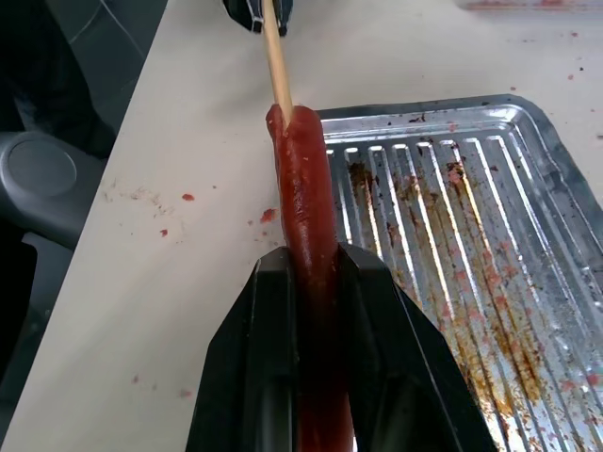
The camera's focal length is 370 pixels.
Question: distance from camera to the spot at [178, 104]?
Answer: Maybe 220 mm.

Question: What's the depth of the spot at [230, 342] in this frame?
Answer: Maybe 65 mm.

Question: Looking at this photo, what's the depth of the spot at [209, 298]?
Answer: Somewhere near 166 mm.

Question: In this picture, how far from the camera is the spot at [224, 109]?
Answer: I'd estimate 217 mm.

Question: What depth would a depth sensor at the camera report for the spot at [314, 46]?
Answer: It's roughly 238 mm from the lens.

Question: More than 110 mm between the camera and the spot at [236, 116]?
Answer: Yes

